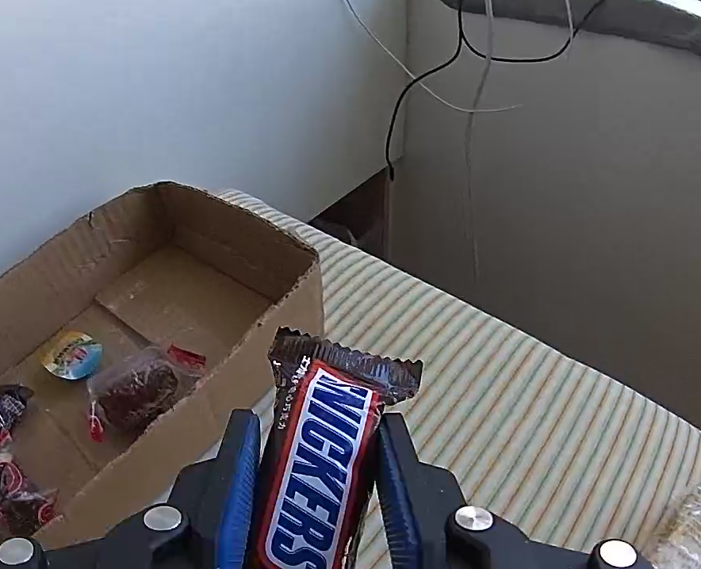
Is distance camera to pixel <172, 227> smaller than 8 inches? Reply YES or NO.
NO

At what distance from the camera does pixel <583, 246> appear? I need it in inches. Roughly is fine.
22 inches

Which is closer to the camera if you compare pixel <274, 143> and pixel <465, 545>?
pixel <465, 545>

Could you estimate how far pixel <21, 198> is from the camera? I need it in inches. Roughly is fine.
12 inches

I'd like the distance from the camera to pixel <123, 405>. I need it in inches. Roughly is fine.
9 inches

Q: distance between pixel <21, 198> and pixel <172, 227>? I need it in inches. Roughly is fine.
5 inches

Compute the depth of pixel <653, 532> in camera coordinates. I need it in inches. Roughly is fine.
8 inches

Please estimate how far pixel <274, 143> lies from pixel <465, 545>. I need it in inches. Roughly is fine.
19 inches

